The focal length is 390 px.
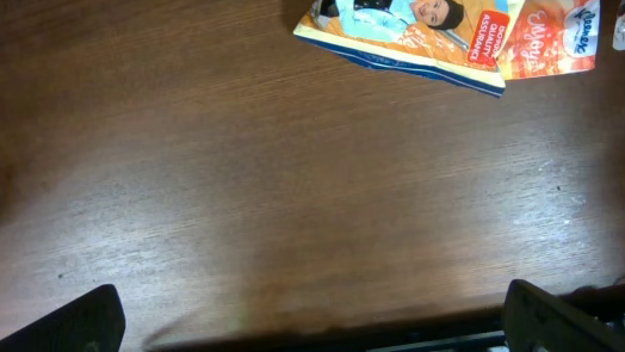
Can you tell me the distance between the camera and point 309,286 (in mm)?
365

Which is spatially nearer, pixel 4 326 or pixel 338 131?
pixel 338 131

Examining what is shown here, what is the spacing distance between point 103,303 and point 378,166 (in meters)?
0.249

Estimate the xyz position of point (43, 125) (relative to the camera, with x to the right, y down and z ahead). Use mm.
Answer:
(-218, -41, 312)

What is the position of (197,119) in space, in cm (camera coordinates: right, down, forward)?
(-9.0, -4.4, 30.4)

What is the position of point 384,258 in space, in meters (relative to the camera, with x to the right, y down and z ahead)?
(0.065, 0.074, 0.348)

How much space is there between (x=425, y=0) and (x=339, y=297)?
0.875 feet

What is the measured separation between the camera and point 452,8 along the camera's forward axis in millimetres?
208

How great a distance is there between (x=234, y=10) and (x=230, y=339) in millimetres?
312

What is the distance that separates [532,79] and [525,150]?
0.056m

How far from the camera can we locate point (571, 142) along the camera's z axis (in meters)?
0.296

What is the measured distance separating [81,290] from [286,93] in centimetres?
28.5

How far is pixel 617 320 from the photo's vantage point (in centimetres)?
34.0

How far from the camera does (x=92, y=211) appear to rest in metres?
0.343

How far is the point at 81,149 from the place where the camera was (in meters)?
0.319

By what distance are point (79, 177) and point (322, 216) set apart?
210 mm

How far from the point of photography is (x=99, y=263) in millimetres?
365

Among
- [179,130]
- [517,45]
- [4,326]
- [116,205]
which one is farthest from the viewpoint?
[4,326]

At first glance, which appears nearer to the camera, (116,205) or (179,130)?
(179,130)

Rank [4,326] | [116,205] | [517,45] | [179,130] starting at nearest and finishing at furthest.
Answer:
[517,45] → [179,130] → [116,205] → [4,326]

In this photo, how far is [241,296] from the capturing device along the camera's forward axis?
373 mm

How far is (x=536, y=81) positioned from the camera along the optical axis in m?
0.279

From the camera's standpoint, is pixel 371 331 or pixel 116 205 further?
pixel 371 331
